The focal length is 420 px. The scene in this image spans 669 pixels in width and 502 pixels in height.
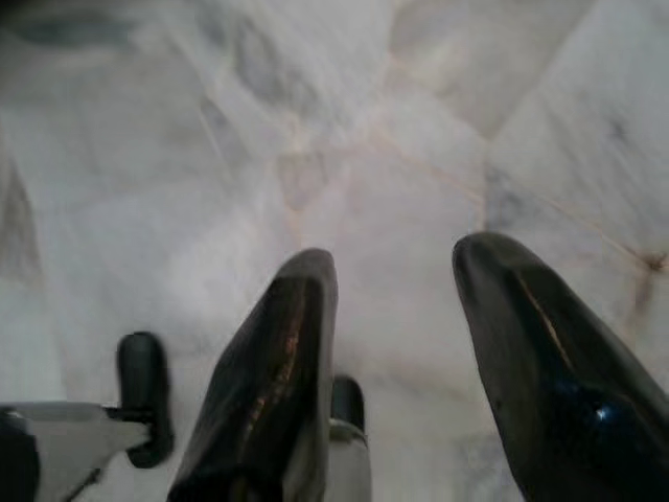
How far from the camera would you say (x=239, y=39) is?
696mm

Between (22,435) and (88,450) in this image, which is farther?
(88,450)

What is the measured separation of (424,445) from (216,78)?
65.7 cm

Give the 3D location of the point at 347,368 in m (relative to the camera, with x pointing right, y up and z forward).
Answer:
(0.025, -0.186, 0.624)

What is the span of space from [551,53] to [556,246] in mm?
315

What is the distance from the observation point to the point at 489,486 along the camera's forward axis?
597 mm

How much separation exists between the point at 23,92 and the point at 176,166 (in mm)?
400

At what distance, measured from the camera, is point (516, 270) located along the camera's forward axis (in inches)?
2.92

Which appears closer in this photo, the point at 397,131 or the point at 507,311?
the point at 507,311

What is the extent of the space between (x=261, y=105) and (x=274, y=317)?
0.66 m

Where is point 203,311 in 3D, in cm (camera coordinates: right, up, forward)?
(-19.6, -10.4, 64.7)

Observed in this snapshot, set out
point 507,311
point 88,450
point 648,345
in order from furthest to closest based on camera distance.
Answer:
point 648,345
point 88,450
point 507,311

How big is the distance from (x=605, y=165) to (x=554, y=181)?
0.278ft

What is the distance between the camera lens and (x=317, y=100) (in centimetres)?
67.5

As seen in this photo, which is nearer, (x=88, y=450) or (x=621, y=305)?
(x=88, y=450)

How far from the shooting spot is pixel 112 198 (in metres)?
0.68

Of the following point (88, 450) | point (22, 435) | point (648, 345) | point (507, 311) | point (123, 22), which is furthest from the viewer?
point (123, 22)

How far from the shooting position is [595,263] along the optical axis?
2.074 feet

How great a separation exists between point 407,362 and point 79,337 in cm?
50.4

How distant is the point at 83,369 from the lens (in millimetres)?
645

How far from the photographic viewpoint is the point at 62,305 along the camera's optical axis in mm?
656

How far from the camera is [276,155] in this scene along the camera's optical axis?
668mm

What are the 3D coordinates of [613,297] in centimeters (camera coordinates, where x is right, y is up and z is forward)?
(42.8, -8.1, 62.7)
